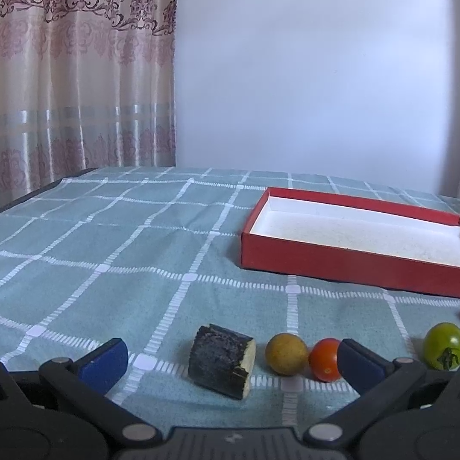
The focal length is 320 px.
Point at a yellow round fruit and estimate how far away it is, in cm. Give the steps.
Location: (288, 353)
Opposite edges: (272, 369), (301, 339)
Size in pixels = √((301 − 272)² + (369 − 339)²) = 42 px
Physical size ≈ 2.4 cm
Depth = focal length × physical size ÷ size in pixels = 320 × 2.4 ÷ 42 = 18.3 cm
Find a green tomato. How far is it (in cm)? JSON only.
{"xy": [444, 349], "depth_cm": 16.5}
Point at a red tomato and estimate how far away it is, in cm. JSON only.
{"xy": [323, 355], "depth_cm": 16.9}
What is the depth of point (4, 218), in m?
0.400
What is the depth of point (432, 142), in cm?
91.4
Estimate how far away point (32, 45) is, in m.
0.614
